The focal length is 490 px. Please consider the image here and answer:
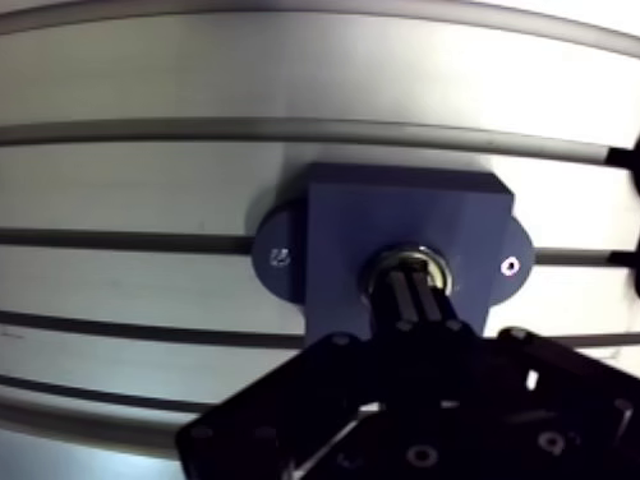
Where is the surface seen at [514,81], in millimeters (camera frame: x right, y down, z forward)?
(75, -62, 172)

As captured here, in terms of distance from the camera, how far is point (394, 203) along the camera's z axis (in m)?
0.170

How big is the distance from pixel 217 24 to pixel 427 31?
0.251ft

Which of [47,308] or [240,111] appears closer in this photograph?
[240,111]

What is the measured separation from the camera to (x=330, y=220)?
0.173m

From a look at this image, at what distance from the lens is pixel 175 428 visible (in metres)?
0.258

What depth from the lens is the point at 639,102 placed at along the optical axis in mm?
173

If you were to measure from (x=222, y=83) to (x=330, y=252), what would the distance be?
0.244 feet

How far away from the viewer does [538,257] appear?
0.213 metres

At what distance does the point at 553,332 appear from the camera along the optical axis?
22.5cm

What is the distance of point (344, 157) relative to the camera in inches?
7.37

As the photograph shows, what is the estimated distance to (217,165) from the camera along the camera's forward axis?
189mm

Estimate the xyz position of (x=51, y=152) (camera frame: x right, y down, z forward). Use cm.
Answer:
(-11.5, -3.8, 18.5)

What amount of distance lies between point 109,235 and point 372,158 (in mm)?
123

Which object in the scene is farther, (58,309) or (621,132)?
(58,309)

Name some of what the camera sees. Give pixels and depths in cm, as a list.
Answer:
- blue-grey housing [349, 217]: 17.3 cm
- bearing [437, 266]: 17.5 cm

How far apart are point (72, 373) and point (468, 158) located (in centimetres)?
23.0

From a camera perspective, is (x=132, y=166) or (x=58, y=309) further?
(x=58, y=309)
